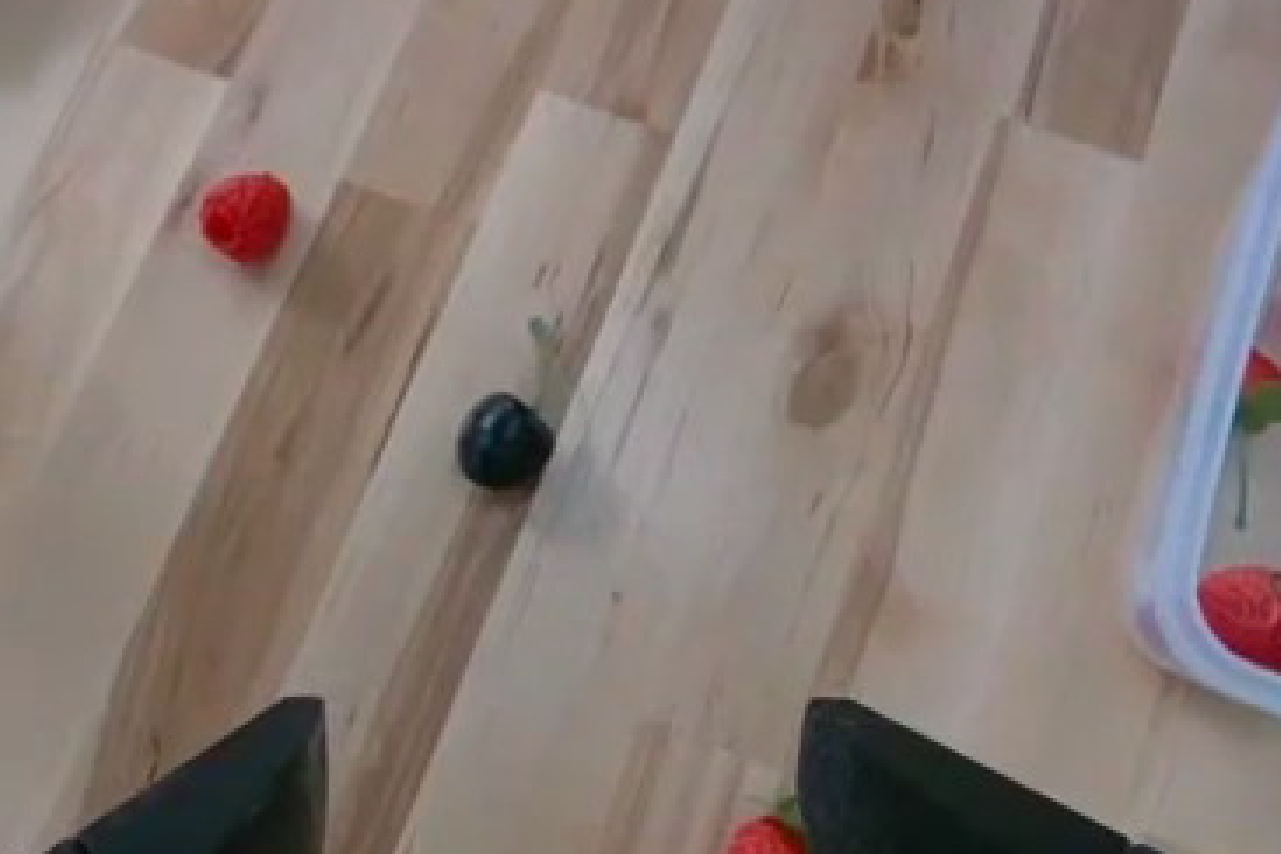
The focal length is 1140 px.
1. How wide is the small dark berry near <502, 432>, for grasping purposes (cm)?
I'd put it at 2.4 cm.
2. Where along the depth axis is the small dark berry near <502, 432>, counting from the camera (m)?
About 0.300 m.
